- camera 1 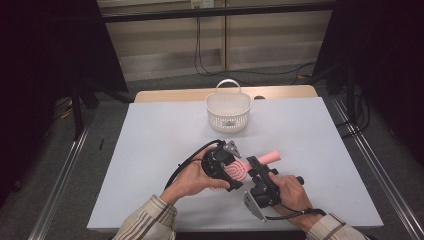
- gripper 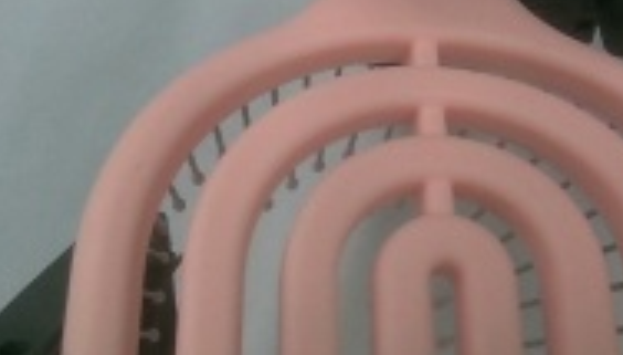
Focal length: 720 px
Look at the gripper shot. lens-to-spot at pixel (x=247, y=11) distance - 19.2 centimeters
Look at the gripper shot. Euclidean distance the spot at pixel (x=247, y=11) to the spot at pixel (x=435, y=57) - 12.1 centimeters
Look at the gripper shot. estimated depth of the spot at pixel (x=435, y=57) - 7.8 centimeters
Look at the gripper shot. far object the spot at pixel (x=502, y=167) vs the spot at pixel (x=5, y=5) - the spot at pixel (x=5, y=5)
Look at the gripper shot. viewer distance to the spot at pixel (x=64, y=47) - 18.8 centimeters
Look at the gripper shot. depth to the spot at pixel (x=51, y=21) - 19.0 centimeters
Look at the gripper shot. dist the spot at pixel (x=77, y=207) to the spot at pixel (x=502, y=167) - 13.0 centimeters
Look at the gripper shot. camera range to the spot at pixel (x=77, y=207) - 17.4 centimeters
